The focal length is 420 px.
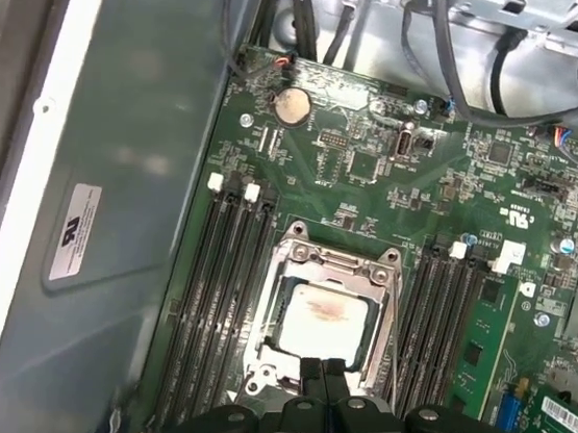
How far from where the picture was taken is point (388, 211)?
23.6 centimetres

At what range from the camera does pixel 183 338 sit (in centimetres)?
23.6

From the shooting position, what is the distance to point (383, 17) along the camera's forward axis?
25.3 centimetres

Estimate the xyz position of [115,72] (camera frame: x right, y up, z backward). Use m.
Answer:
(-0.053, 0.044, -0.126)

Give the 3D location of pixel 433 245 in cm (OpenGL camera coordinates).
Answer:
(7.8, -1.5, -22.0)

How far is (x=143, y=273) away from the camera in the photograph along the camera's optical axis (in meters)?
0.199

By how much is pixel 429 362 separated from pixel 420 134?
130 mm

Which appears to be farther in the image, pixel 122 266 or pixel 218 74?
pixel 218 74

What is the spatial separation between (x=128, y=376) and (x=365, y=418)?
6.73 inches

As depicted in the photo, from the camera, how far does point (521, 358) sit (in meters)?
0.231

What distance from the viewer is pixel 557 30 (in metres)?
0.244

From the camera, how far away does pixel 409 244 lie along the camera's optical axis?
0.771 ft

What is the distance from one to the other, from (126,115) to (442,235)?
0.162m

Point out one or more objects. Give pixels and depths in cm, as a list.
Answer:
- cpu cover (384, 277): 22.7 cm

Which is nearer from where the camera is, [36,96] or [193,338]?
[36,96]

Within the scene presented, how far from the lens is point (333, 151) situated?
238mm

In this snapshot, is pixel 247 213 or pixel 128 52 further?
pixel 247 213

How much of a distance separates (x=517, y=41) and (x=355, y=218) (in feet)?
0.464
